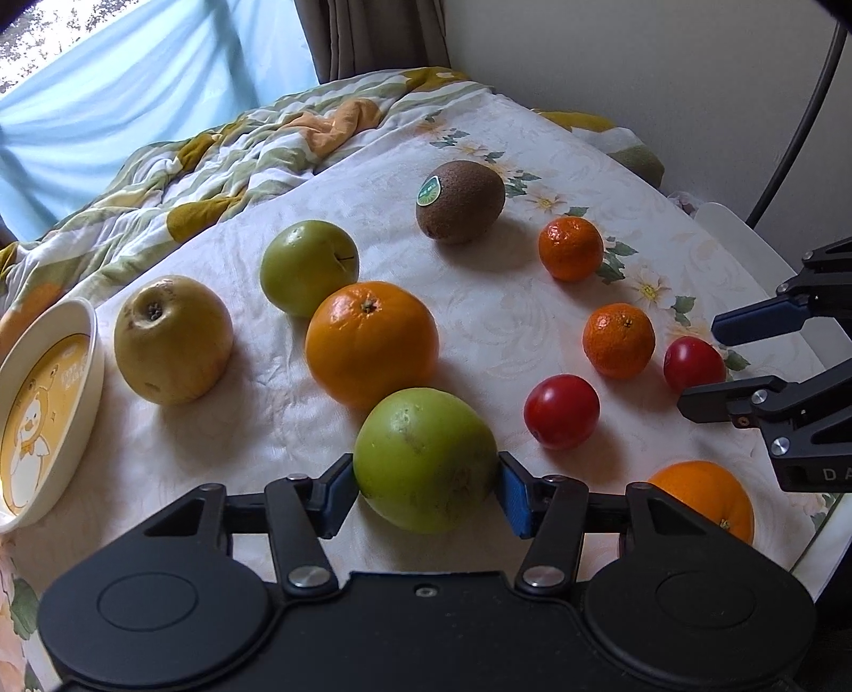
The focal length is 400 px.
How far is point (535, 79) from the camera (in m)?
0.78
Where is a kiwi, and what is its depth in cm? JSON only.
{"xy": [463, 195], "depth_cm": 20.7}
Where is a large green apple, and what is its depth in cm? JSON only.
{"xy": [424, 462], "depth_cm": 11.6}
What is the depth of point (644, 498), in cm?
8.4
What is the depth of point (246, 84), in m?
1.01
